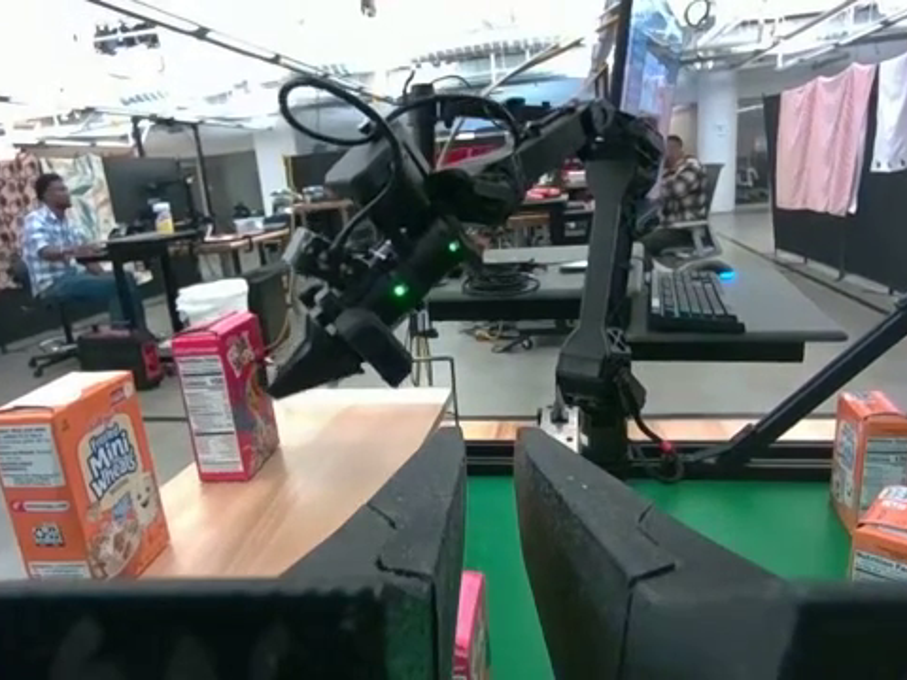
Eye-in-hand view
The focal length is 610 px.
With sorted(objs, key=lambda o: o.x), would the orange box at (65, 435) appear after or before a detection at the image's centre column?
before
To push the red box at (216, 348) aside, should the gripper travel along the right or left part of the frame?
left
